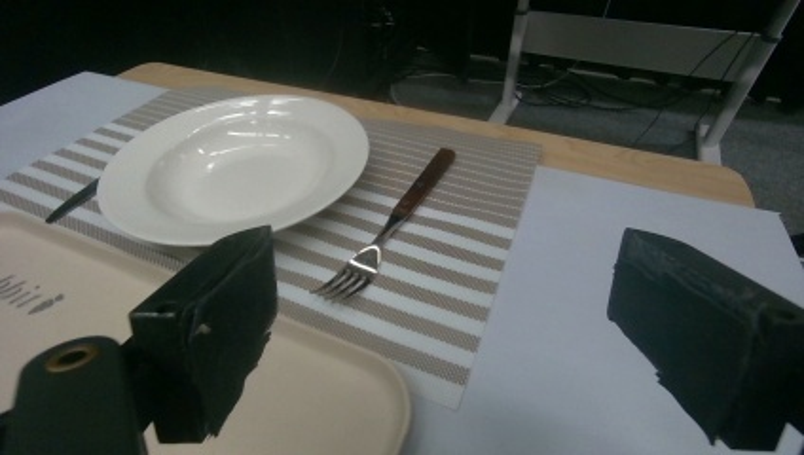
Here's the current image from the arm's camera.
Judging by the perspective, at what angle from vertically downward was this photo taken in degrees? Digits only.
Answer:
47
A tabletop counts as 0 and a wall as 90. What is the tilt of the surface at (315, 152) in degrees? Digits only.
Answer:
32
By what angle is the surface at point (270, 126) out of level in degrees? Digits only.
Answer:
34
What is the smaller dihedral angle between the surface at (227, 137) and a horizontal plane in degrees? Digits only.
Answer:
35
